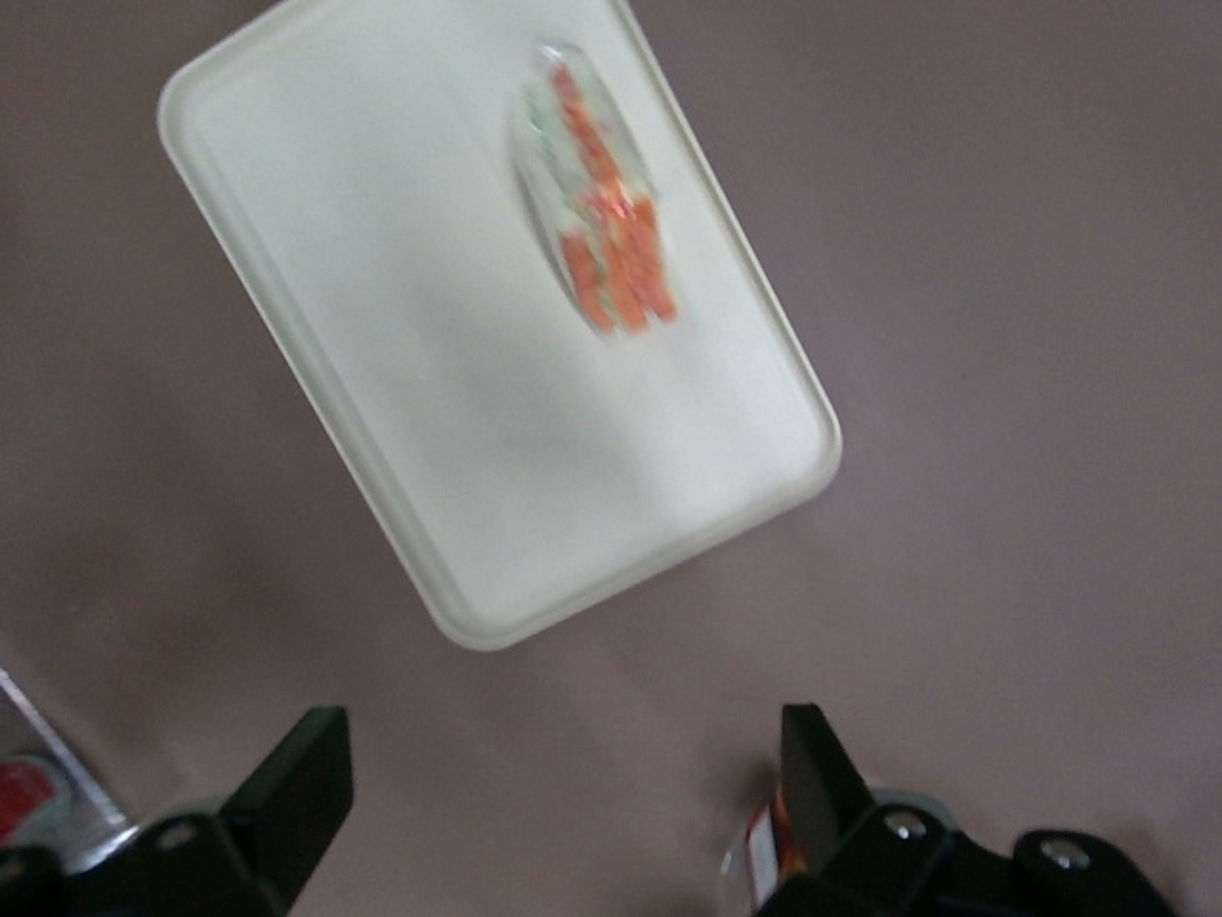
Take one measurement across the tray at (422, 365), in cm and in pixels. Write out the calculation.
Actual size ≈ 27.3 cm
Edges: (296, 377), (712, 166)
Size in pixels = √((712 - 296)² + (377 - 166)²) = 466 px
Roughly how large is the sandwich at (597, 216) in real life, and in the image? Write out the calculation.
Actual size ≈ 16.8 cm
Edges: (538, 47), (639, 332)
Size in pixels = √((639 - 538)² + (332 - 47)²) = 302 px
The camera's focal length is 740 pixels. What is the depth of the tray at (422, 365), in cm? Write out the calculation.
Depth = focal length × actual size / size in pixels = 740 × 27.3 / 466 = 43.4 cm
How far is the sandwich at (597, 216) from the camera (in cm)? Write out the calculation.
Depth = focal length × actual size / size in pixels = 740 × 16.8 / 302 = 41.2 cm
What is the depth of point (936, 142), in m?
0.403
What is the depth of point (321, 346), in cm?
43.9
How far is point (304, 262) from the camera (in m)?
0.433
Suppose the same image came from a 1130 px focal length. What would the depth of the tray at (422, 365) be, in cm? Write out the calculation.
Depth = focal length × actual size / size in pixels = 1130 × 27.3 / 466 = 66.2 cm
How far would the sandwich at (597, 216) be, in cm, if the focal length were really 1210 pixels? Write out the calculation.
Depth = focal length × actual size / size in pixels = 1210 × 16.8 / 302 = 67.3 cm
